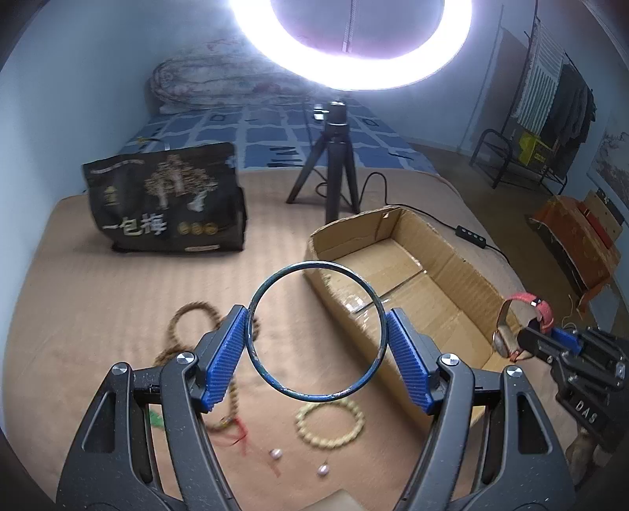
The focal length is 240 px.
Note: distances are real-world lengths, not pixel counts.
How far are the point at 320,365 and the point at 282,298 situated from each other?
90 millimetres

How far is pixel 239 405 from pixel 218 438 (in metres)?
0.043

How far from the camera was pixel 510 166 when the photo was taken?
165.4 centimetres

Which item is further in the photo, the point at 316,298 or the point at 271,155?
the point at 271,155

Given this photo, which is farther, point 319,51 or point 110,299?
point 110,299

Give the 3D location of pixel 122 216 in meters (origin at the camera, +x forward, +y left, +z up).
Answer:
(0.250, 0.263, 0.043)

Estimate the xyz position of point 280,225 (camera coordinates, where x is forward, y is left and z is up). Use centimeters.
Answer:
(36.6, 5.3, 3.5)

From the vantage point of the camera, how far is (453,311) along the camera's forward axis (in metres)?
0.281

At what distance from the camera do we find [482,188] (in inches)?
52.58

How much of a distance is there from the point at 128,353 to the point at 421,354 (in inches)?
11.41

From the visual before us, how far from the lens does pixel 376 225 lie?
33.2cm

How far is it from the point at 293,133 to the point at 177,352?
2.116 feet

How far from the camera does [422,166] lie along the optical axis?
617 millimetres

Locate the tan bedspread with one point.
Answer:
[98, 307]

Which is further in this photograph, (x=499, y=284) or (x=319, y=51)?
(x=499, y=284)

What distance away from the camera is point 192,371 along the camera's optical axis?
0.067 m

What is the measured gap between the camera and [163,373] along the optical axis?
6.1 centimetres

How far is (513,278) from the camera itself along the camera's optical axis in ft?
1.145
